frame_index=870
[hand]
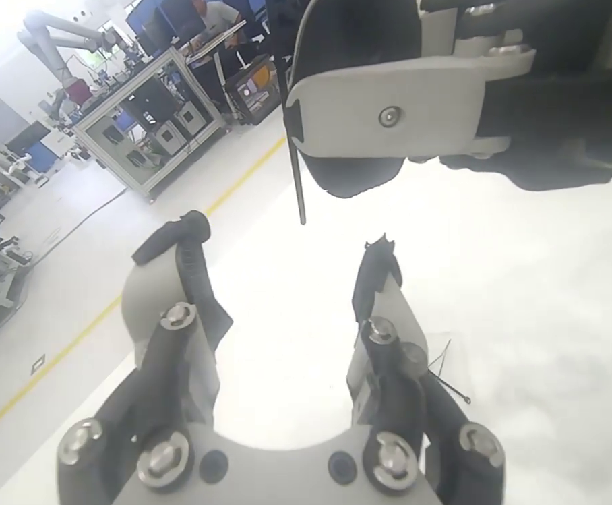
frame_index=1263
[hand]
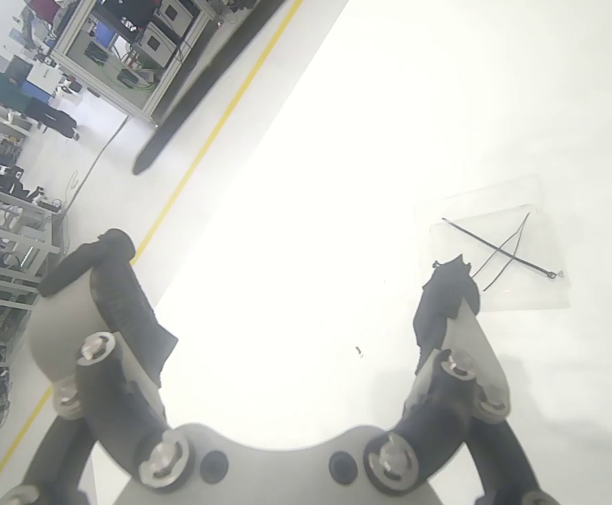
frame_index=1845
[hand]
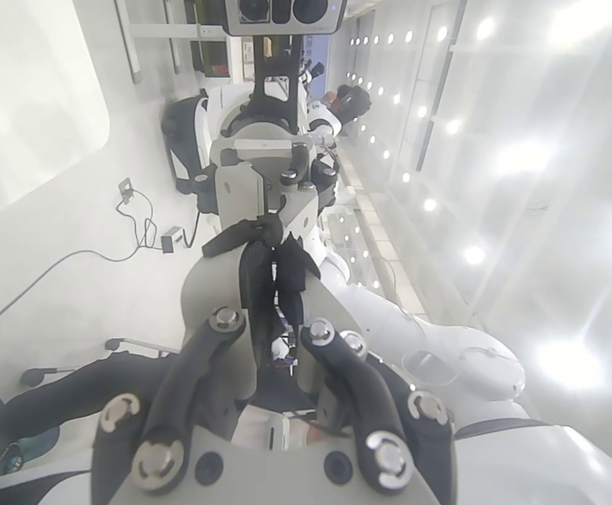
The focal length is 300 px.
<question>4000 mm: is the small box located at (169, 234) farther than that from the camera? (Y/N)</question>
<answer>N</answer>
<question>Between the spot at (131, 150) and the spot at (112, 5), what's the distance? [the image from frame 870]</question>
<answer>approximately 3121 mm</answer>
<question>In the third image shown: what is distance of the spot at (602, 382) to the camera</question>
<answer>approximately 2940 mm</answer>
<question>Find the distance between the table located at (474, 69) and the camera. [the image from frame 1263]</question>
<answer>approximately 361 mm</answer>
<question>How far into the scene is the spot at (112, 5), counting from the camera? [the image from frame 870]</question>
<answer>approximately 4240 mm</answer>
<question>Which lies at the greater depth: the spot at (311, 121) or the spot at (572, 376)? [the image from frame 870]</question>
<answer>the spot at (572, 376)</answer>
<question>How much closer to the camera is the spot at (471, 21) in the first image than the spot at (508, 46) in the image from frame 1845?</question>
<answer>3926 mm</answer>
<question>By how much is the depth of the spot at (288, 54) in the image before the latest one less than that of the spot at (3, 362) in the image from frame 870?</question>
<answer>364 mm</answer>
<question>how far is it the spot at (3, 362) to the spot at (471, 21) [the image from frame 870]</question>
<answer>approximately 3573 mm</answer>
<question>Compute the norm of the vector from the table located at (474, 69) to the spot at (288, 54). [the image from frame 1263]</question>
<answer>approximately 1952 mm</answer>
